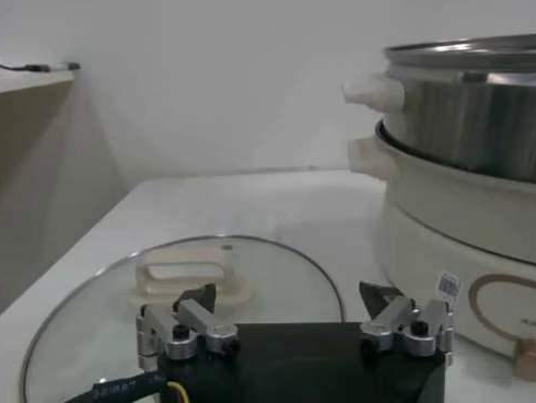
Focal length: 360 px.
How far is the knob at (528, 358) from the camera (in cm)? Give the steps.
Real size ~ 2.8 cm
Edges: (528, 340), (528, 381)
Size in the image = 381 - 340 = 41 px
Distance = focal length * real size / size in the image = 360 * 2.8 / 41 = 24.6 cm
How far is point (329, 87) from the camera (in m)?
0.637
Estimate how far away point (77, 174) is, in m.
0.743
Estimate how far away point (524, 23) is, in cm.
56.4
